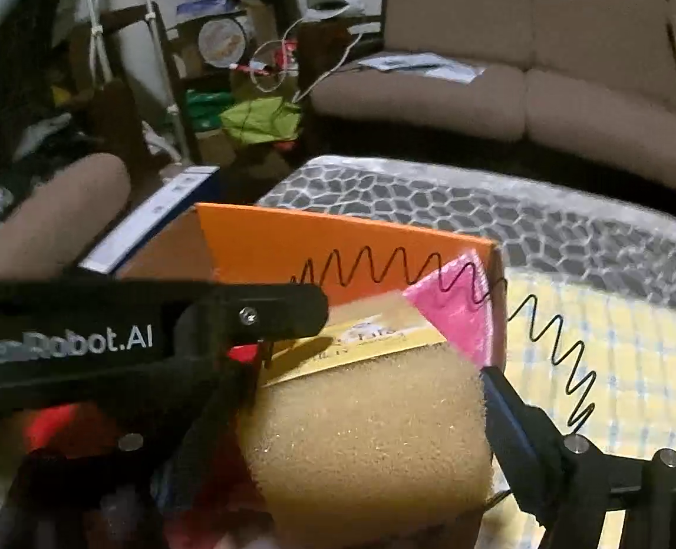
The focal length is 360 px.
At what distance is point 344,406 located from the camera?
10.0 cm

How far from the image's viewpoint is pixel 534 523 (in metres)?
0.15

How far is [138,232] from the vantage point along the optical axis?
2.228 feet

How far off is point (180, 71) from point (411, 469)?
1.81m

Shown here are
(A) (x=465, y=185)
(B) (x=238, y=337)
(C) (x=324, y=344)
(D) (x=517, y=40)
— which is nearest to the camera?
(B) (x=238, y=337)

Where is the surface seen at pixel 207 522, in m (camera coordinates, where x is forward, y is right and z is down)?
(0.159, -0.074, 0.138)

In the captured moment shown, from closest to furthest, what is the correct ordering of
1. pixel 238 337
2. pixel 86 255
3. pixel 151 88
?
1. pixel 238 337
2. pixel 86 255
3. pixel 151 88

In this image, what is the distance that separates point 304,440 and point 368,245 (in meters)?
0.15

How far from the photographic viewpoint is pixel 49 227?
544mm

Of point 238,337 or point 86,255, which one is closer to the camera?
point 238,337

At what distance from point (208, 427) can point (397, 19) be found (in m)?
1.55

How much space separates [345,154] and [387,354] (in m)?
1.01

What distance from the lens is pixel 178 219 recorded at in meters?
0.27

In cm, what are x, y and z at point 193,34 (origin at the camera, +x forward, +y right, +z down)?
(125.3, -65.0, -105.0)

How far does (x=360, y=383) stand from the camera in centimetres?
10.5

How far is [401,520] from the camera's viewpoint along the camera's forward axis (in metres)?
0.09

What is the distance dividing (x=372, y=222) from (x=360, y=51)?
3.821 feet

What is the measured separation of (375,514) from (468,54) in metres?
1.45

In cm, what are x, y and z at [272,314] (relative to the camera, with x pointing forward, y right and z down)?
(10.5, -1.9, 1.2)

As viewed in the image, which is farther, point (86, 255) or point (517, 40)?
point (517, 40)

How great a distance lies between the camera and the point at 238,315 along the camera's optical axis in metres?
0.10

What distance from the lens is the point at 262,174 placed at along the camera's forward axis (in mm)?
1291

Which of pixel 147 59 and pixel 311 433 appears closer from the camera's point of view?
pixel 311 433
